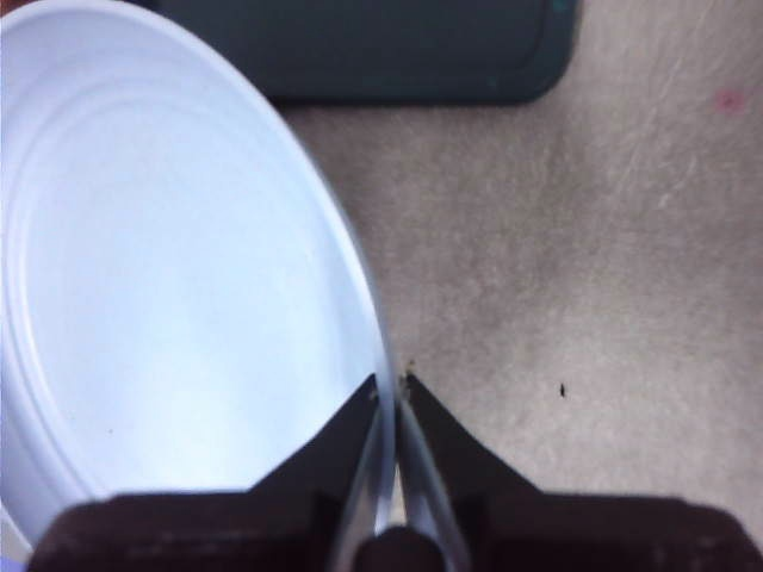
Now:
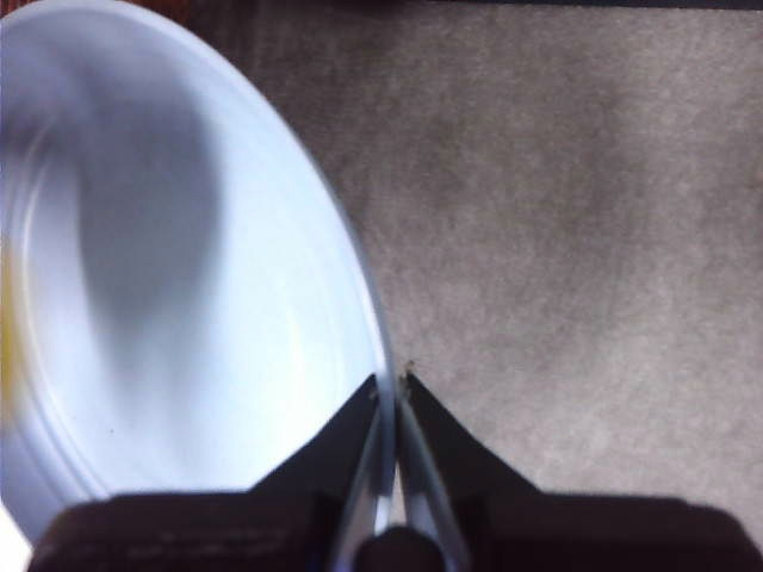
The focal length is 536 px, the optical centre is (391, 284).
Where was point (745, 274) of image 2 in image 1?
[508, 298]
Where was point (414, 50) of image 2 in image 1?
hidden
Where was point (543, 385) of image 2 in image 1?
hidden
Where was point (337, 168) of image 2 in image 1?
hidden
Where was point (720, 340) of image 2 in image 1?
[499, 351]
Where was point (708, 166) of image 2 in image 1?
[473, 220]
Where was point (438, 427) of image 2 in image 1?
on the gripper
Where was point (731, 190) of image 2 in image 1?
[490, 236]
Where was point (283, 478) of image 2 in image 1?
on the gripper
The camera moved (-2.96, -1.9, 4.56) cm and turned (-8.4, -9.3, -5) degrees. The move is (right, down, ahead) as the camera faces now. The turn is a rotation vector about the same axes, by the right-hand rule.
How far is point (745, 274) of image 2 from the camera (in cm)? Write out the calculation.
Match in image 1: (508, 298)
Lens distortion: small
Corrected for the turn = (508, 298) rotated by (8.4, 9.3, 5) degrees = (606, 232)
Parallax in x = 606 - 745 = -139 px
Pixels from centre = 606 - 391 = 215 px
Depth = (focal length · move right - pixels from centre · move ahead) / parallax = (536 · (-2.96) - 215 · 4.56) / (-139) = (-1586.56 - 980.4) / (-139) = -2566.96 / (-139) = 18.5 cm
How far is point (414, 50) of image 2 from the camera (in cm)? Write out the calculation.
Match in image 1: hidden, so can't triangulate
Depth by eye ≈ 24.0 cm
